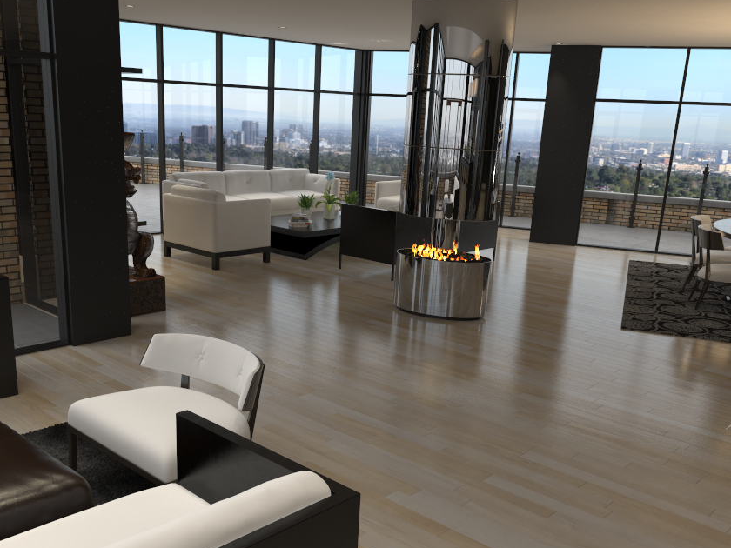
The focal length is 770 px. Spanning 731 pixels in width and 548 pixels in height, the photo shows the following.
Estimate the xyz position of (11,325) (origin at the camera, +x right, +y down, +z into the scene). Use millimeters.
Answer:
(-2118, 308, 4510)

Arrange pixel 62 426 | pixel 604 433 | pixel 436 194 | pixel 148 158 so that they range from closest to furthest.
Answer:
pixel 62 426
pixel 604 433
pixel 436 194
pixel 148 158

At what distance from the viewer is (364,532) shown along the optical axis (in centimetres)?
327

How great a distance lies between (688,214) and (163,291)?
758cm

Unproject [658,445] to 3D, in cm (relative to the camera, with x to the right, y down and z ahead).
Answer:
(167, 98, 438)

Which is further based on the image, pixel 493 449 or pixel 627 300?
pixel 627 300

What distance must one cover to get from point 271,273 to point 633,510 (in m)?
5.50

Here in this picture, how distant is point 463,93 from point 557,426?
307 cm

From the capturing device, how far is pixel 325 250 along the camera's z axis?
32.9ft

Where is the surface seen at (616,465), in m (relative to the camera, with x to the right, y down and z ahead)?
(1.34, 1.03, 4.09)

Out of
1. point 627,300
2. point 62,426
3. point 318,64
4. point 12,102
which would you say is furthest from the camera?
point 318,64

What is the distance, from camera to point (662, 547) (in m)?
3.30

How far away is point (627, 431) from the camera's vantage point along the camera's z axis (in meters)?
4.56

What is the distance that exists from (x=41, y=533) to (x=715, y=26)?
27.3 feet

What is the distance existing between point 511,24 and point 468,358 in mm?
2746

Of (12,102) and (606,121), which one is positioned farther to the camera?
(606,121)

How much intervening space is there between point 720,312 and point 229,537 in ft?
22.8

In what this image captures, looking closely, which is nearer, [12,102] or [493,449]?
[493,449]

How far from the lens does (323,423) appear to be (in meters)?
4.44

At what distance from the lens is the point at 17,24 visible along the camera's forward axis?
5.06 m

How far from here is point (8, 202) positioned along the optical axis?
5175mm

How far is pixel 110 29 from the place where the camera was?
5.45 m

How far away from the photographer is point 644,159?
1097cm
